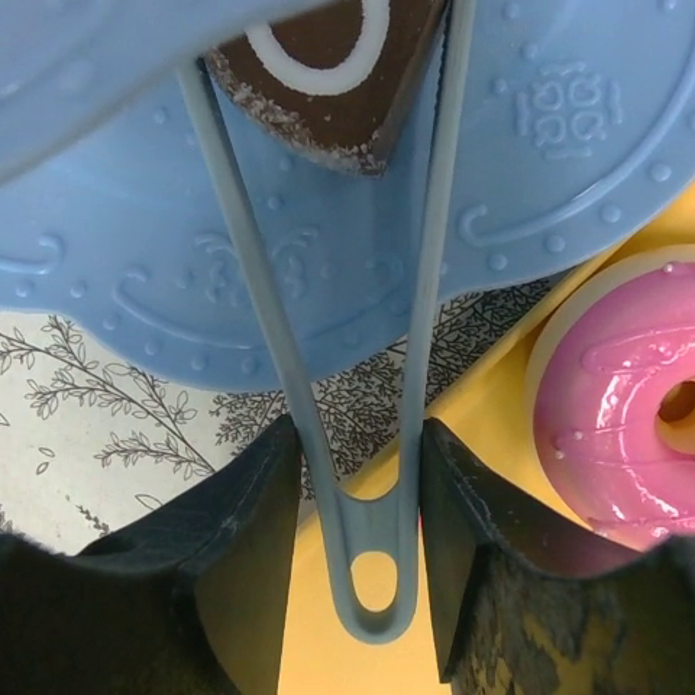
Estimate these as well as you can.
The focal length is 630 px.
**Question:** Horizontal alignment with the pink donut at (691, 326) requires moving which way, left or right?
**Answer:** Right.

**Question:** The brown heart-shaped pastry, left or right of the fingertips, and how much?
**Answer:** Left by 0.7 cm.

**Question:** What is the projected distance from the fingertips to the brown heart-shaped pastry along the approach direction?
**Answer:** 3.0 cm.

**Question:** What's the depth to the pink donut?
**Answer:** 12.2 cm.

